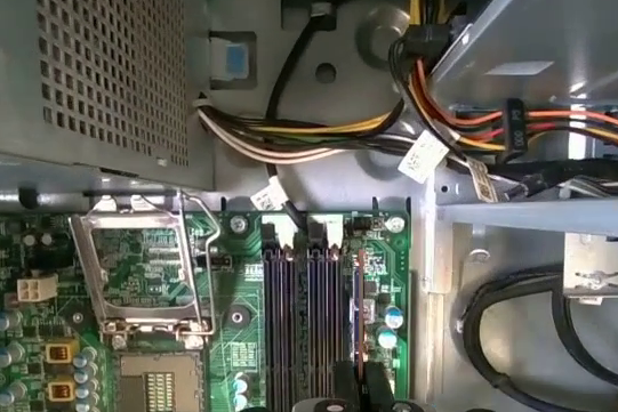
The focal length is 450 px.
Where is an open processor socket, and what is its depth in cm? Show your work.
Position in the image: (161, 390)
Endpoints: (118, 394), (201, 394)
Span in the image = 201 - 118 = 83 px
Actual span: about 4.0 cm
Depth = focal length * actual span / span in the image = 450 * 4.0 / 83 = 21.7 cm
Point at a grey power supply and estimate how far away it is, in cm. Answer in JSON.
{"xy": [77, 66], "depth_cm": 9.5}
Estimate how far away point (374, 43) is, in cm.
21.1
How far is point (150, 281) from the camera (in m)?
0.209
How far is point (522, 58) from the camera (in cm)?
13.9
